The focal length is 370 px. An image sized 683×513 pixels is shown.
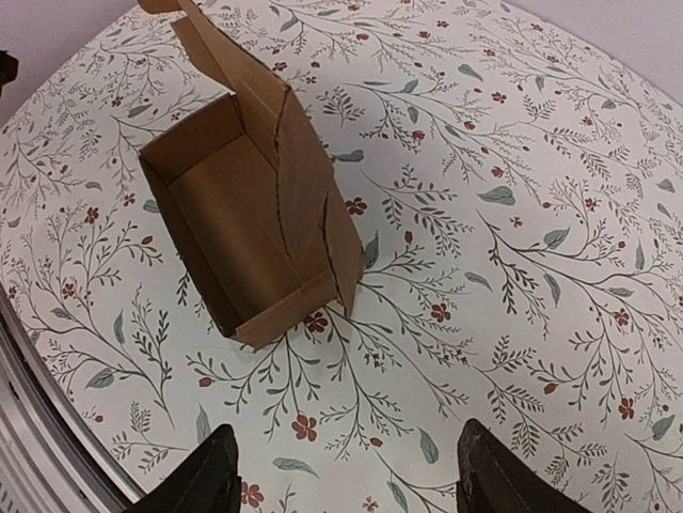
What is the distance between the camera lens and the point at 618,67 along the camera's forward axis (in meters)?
0.361

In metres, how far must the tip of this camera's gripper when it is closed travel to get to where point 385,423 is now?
0.146

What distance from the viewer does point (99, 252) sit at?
0.281 m

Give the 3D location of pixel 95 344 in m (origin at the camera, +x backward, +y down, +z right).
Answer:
(-0.249, 0.075, -0.206)

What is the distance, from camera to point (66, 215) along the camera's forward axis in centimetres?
30.0

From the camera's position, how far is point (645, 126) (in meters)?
0.318

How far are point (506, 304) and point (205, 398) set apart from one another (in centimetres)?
22.9

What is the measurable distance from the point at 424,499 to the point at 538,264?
19.4cm

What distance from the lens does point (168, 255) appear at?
277mm

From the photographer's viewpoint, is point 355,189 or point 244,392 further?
point 355,189

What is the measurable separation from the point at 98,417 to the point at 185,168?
8.94 inches

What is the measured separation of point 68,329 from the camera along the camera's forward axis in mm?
254

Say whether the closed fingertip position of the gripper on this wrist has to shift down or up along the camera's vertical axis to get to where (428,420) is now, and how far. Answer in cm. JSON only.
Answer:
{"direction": "down", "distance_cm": 5.9}

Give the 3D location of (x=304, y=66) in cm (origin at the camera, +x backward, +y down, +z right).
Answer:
(-35.6, -20.1, -4.1)

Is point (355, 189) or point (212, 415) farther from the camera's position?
point (355, 189)

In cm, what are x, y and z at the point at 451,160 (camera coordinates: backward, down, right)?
(-30.0, -8.1, 9.5)

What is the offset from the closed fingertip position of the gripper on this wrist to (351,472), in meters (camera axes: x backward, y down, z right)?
(-0.118, 0.092, 0.005)

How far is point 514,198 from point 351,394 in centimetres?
20.6

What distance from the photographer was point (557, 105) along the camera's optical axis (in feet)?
1.073

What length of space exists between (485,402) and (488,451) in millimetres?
175

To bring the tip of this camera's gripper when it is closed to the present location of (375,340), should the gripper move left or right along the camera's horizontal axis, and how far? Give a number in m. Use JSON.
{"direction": "right", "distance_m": 0.021}

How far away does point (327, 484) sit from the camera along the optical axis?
8.21 inches

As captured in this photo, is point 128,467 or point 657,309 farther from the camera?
point 657,309

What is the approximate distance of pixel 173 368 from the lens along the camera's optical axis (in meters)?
0.241
